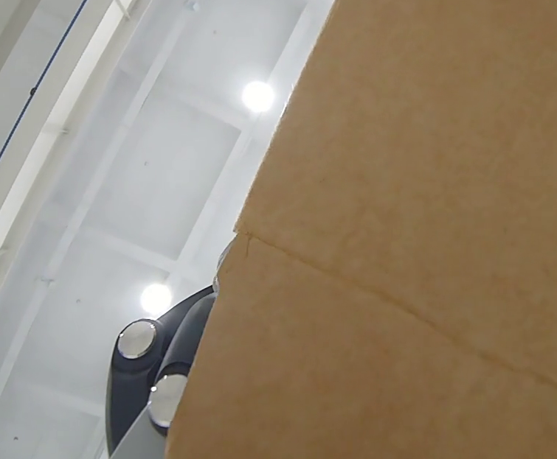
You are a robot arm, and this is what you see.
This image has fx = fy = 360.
Which has the larger depth value, the surface at column 192, row 171 or the creased carton at column 518, row 149? Answer in a sentence.
Answer: The surface at column 192, row 171 is further away.
Which has the larger depth value, the surface at column 411, row 29 or the surface at column 42, row 215? Answer in a sentence.
Answer: The surface at column 42, row 215 is further away.
Which has the larger depth value, the surface at column 454, row 395 or the surface at column 127, row 286? Answer in a sentence.
Answer: The surface at column 127, row 286 is further away.
Which has the larger depth value, the surface at column 521, row 165 or the surface at column 42, row 39? Answer in a sentence.
Answer: The surface at column 42, row 39 is further away.
Kindly provide the distance between the surface at column 42, row 215 and the creased carton at column 518, row 149. In feet, please. Tell me briefly.
Answer: About 13.1 feet, straight-line.
I need the actual distance from the surface at column 454, row 395 to the surface at column 411, row 29, not the on-screen one. In feet, please. Tell me briefly.
Answer: Around 0.2 feet, point to point.
